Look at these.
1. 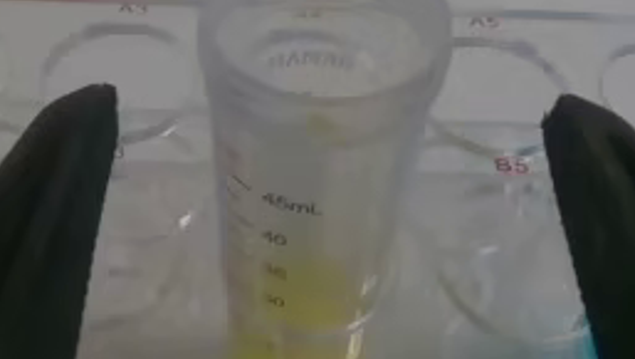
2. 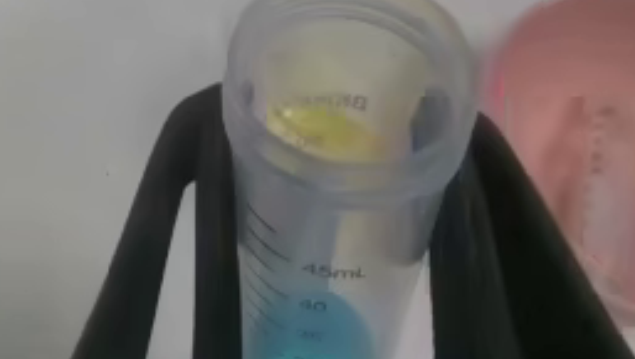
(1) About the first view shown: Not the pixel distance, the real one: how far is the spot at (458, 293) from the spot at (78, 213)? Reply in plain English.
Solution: The spot at (458, 293) and the spot at (78, 213) sit about 12.3 centimeters from each other.
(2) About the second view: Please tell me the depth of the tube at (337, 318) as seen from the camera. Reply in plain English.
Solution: The tube at (337, 318) has a depth from the camera of 12.2 centimeters.
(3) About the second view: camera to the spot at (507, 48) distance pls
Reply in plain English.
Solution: The spot at (507, 48) lies at roughly 34.9 centimeters from the camera.
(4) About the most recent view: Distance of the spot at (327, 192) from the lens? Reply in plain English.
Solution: Looking through the camera, the spot at (327, 192) is about 10.2 centimeters away.
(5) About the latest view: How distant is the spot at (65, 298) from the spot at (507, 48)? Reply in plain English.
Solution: As the crow flies, the spot at (507, 48) to the spot at (65, 298) is 21.7 centimeters.
